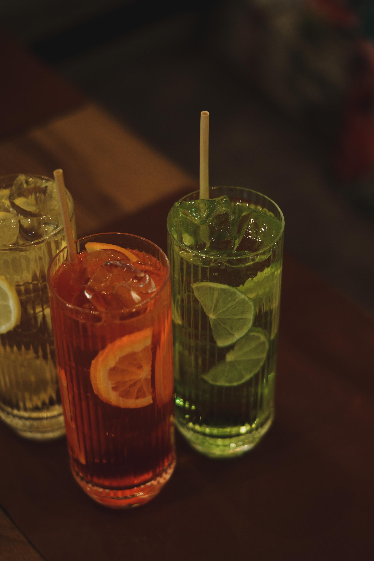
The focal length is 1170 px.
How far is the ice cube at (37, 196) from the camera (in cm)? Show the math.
Edges: (8, 198), (58, 198)
True size ≈ 2.8 cm
Apparent size = 58 − 8 = 50 px
Depth = focal length × true size / apparent size = 1170 × 2.8 / 50 = 65.5 cm
